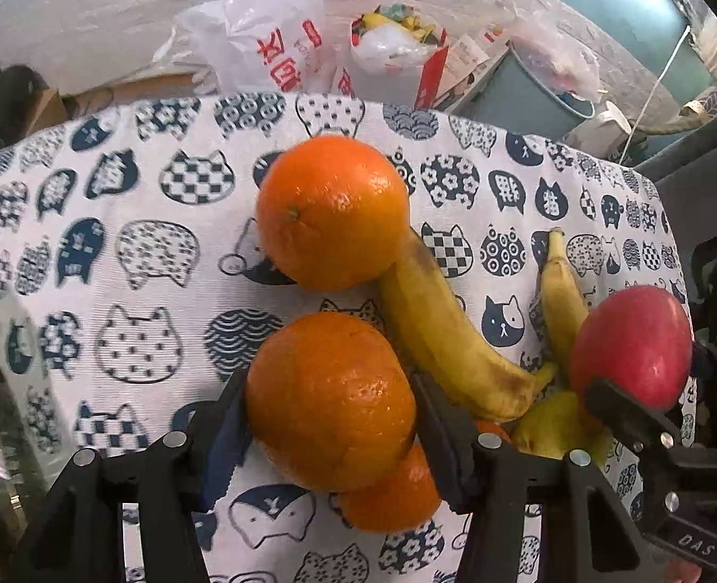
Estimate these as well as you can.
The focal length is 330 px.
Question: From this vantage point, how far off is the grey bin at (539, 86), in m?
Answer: 0.467 m.

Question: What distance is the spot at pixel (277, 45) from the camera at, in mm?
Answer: 419 mm.

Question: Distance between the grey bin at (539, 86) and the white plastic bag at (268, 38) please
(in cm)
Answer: 50.0 cm.

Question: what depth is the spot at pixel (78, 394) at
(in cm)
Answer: 10.4 cm.

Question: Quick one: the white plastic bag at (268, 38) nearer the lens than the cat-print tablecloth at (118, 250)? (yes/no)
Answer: No.

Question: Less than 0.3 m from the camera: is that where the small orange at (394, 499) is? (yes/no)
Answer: Yes.

